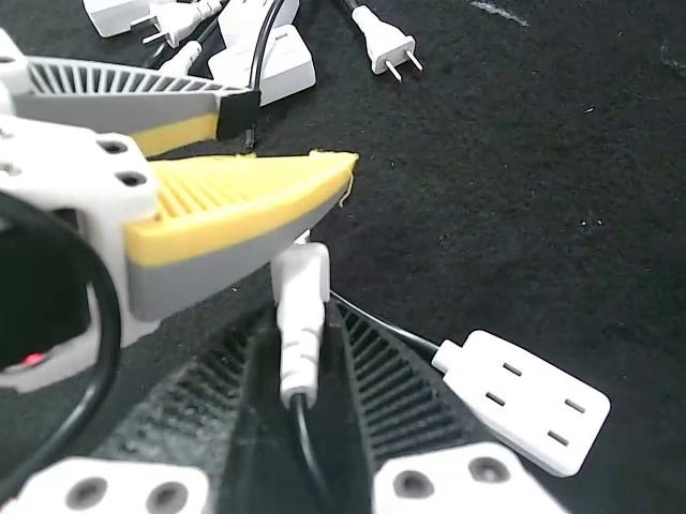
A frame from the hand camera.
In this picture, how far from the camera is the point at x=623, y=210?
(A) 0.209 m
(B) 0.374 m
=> (A)
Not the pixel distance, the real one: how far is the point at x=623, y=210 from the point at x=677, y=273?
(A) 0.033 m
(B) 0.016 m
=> (A)
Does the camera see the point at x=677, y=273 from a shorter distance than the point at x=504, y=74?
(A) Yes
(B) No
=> (A)
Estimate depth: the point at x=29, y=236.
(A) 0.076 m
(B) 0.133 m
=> (A)
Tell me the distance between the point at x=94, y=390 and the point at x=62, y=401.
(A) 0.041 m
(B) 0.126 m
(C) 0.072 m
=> (B)
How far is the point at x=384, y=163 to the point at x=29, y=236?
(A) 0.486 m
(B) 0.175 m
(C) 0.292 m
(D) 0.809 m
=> (B)
